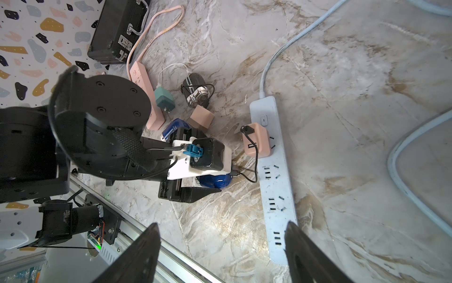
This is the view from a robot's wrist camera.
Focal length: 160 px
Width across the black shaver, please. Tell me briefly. Close to 5.4 cm.
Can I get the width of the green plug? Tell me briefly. Something like 4.5 cm.
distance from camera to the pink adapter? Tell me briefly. 21.3 cm.
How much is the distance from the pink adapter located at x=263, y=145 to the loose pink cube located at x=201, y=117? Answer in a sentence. My estimate is 15.6 cm.
